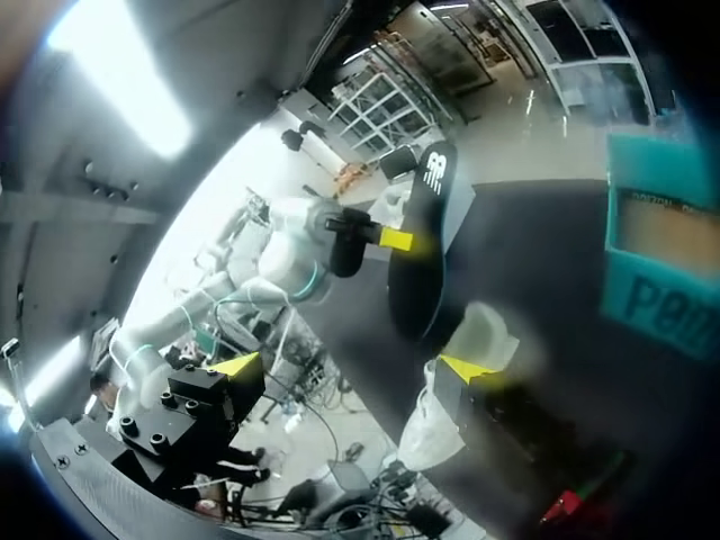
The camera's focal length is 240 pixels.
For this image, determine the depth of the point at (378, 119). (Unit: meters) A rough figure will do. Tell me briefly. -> Close to 3.8 m.
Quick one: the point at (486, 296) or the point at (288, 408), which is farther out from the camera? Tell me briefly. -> The point at (288, 408) sits farther back.
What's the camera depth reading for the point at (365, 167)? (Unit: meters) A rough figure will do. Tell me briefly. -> Estimated at 5.0 m.
